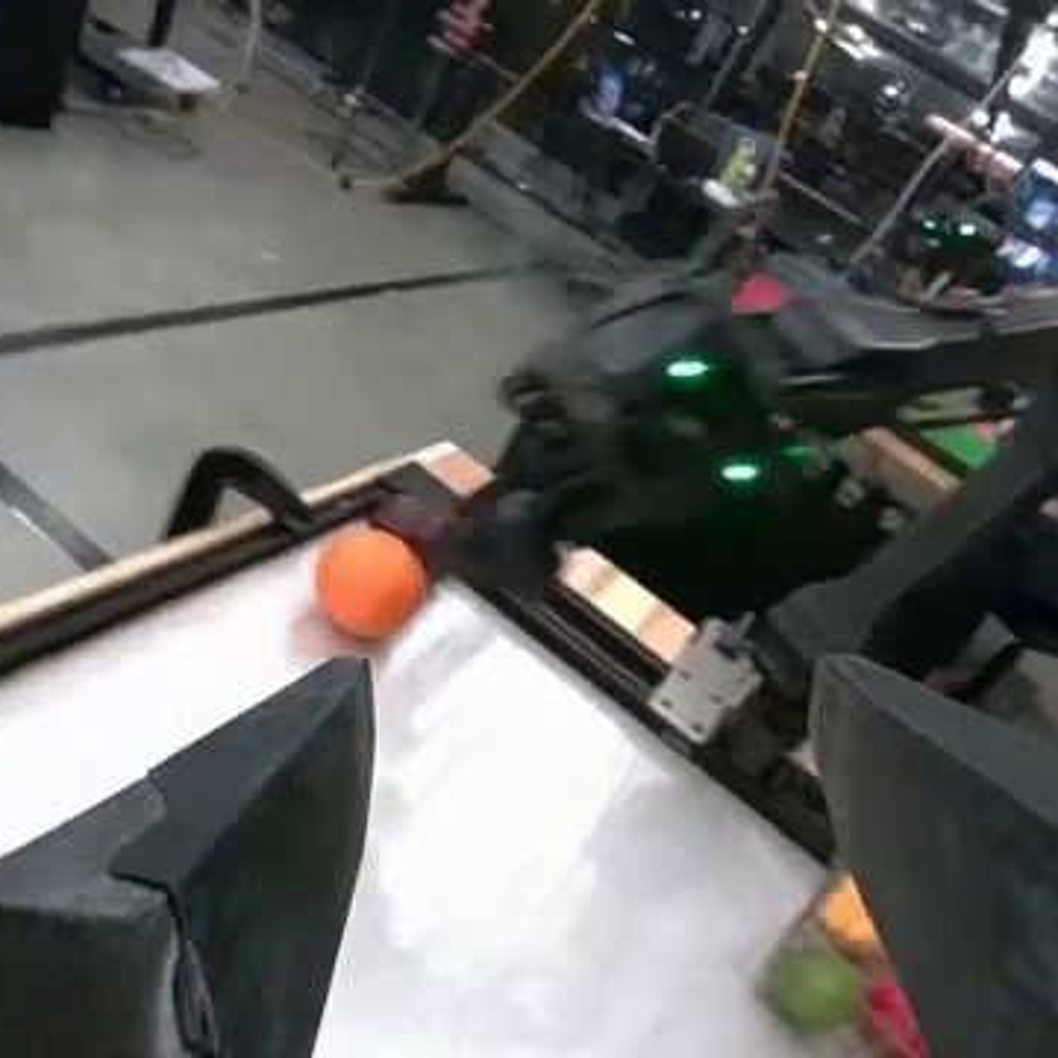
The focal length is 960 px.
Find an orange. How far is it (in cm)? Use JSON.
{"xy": [368, 571], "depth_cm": 63.9}
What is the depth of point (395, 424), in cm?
284.7
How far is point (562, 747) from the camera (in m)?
0.676
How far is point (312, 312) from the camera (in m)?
3.180
